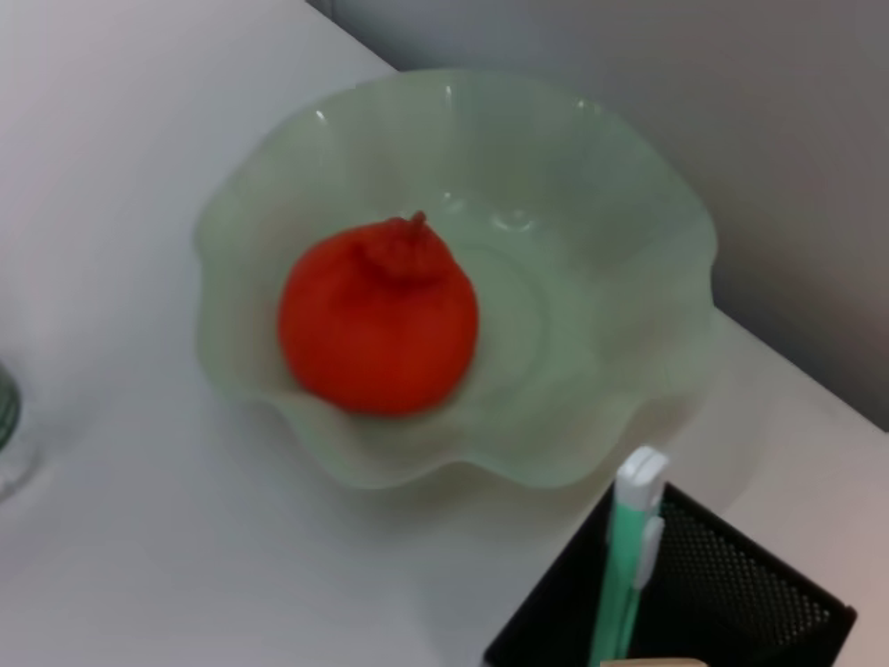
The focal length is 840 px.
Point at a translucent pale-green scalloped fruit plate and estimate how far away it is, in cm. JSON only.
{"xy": [581, 239], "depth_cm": 41.0}
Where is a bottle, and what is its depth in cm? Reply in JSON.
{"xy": [17, 448], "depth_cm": 35.7}
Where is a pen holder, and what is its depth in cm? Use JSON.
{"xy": [724, 605], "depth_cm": 25.8}
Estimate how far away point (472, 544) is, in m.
0.34
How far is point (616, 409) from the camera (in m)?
0.32
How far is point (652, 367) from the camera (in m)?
0.35
